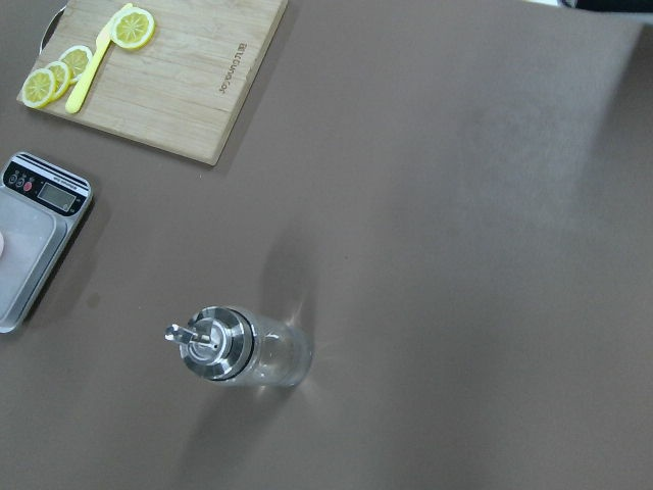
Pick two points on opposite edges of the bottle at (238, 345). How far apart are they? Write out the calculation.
True size ~ 5.6 cm
Opposite edges: (230, 385), (246, 310)
Size in pixels = sqrt((246 - 230)**2 + (385 - 310)**2) = 77 px
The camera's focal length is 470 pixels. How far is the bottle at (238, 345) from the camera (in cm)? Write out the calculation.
Depth = focal length * true size / size in pixels = 470 * 5.6 / 77 = 34.2 cm
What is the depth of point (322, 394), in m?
0.473
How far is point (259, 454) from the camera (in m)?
0.471
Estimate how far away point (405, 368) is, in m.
0.461
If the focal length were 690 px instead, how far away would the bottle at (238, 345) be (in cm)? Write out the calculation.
Depth = focal length * true size / size in pixels = 690 * 5.6 / 77 = 50.2 cm
